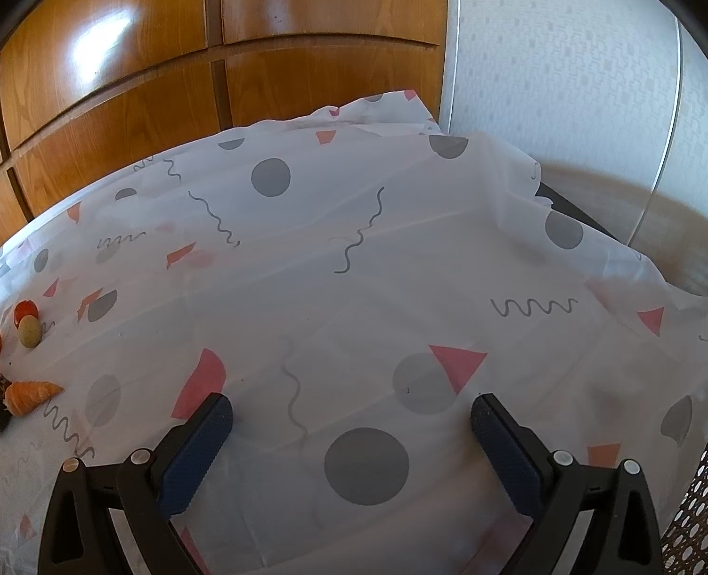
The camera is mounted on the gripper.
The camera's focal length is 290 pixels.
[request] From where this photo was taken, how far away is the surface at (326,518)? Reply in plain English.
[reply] The range from the camera to the surface at (326,518) is 3.0 inches.
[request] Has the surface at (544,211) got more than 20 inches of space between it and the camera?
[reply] No
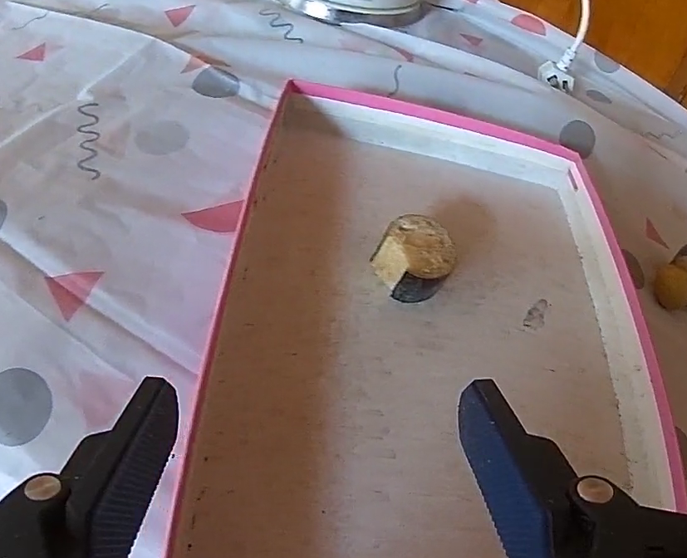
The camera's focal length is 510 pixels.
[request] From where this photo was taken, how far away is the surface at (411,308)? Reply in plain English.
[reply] The range from the camera to the surface at (411,308) is 8.8 inches.
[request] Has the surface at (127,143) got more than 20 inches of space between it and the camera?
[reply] No
